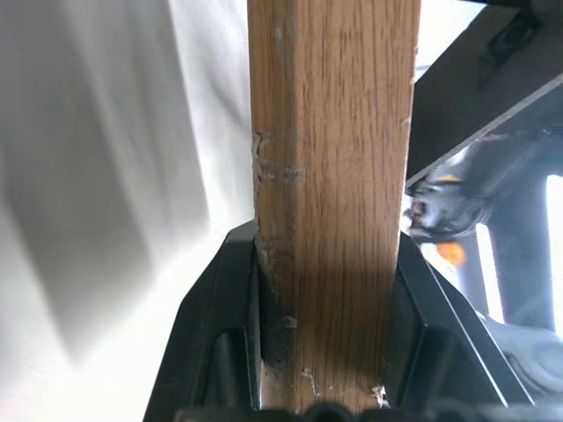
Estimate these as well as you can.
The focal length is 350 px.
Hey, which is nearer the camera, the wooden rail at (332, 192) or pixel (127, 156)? The wooden rail at (332, 192), I think.
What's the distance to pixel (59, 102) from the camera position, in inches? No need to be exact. Roughly 4 inches from the viewpoint.
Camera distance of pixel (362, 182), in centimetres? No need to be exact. About 6 centimetres from the camera.
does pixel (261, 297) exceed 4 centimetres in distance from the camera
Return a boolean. True
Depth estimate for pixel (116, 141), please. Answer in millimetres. Roughly 130 millimetres from the viewpoint.
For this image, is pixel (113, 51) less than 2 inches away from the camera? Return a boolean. False
